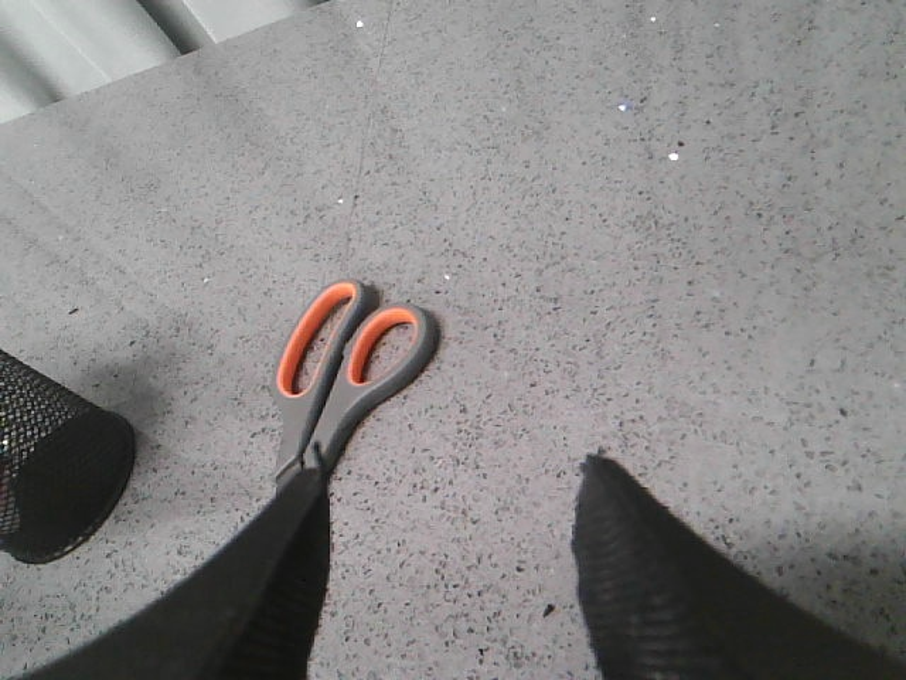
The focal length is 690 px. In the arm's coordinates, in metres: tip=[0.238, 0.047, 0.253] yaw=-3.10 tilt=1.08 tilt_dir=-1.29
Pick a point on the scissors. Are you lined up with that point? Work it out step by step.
Scissors: pixel (322, 414)
Where the gripper would land, going straight down: (650, 672)
Gap right in the picture ≈ -0.121 m
Gap up in the picture ≈ 0.117 m
Picture right, in the arm's axes = (cos(yaw), sin(yaw)) = (cos(-3.10), sin(-3.10)) = (-0.999, -0.042)
Picture up, in the arm's axes = (-sin(yaw), cos(yaw)) = (0.042, -0.999)
Move = gap right × picture right + gap up × picture up = -0.121 × (-0.999, -0.042) + 0.117 × (0.042, -0.999) = (0.126, -0.112) m
Target = tip + move = (0.238, 0.047) + (0.126, -0.112) = (0.364, -0.065) m
Length of the move = √(0.126² + (-0.112)²) = 0.169 m
Lined up (within 0.02 m)? 0.169 ≥ 0.02, so no
